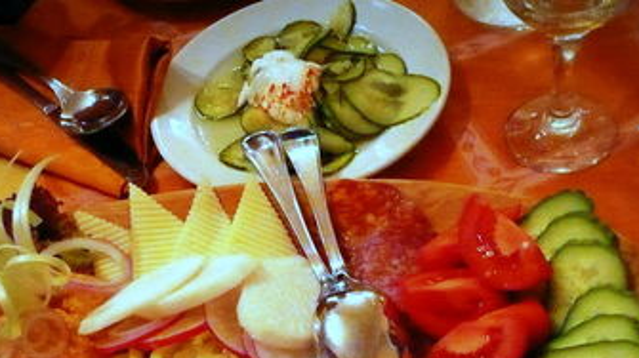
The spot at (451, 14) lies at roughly 98 cm from the camera.
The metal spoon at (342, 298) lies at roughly 71 cm from the camera.
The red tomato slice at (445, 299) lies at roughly 69 cm from the camera.
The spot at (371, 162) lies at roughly 84 cm from the camera.
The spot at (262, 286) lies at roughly 73 cm from the camera.
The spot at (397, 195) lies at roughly 78 cm from the camera.
